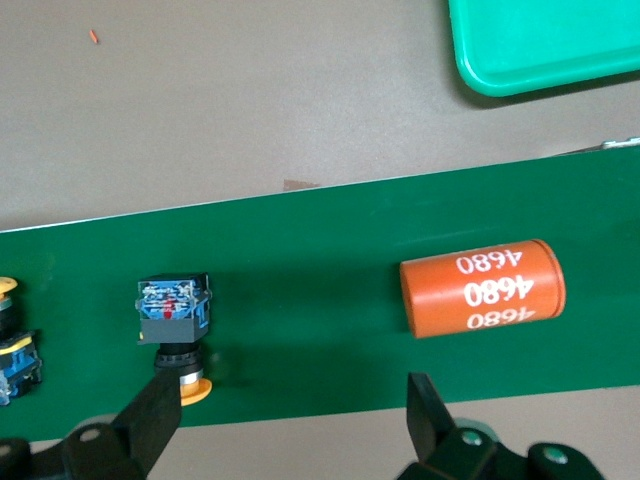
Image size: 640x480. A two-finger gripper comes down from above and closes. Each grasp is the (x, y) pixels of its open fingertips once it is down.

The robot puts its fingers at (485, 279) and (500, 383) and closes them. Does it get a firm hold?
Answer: No

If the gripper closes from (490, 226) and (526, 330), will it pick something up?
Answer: Yes

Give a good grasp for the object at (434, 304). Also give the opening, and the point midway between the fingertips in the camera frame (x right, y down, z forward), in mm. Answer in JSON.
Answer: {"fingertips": [[464, 229], [478, 337]], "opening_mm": 65, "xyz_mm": [88, 25, 229]}

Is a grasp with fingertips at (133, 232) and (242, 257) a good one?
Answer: No

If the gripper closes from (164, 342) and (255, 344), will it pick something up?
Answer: No

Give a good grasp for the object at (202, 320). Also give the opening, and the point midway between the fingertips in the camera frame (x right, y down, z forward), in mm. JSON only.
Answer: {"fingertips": [[133, 307], [224, 306]], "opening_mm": 59, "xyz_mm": [-91, 41, 244]}

